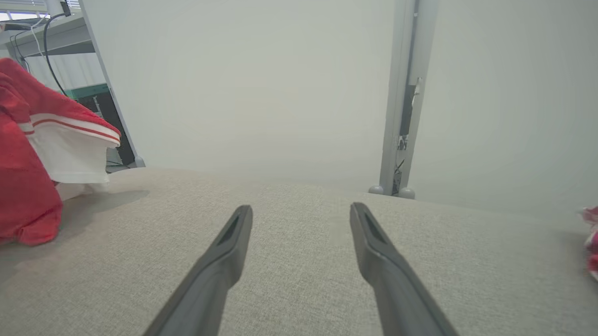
Query: Give me the range from the camera to the grey post @ [401, 90].
[A] 54.3 cm
[B] 25.5 cm
Result: A
Query: Quick one: depth of point [567, 302]?
[A] 17.0 cm
[B] 11.3 cm
Result: A
Query: Compute the depth of point [179, 152] in camera coordinates.
[A] 89.6 cm
[B] 152.7 cm
Result: A
Query: What's the depth of point [562, 178] in this frame?
[A] 12.8 cm
[B] 24.6 cm
[C] 6.6 cm
[D] 47.4 cm
Result: D
Query: Give the depth of point [201, 154] relative to the camera.
[A] 133.7 cm
[B] 54.6 cm
[C] 85.5 cm
Result: C
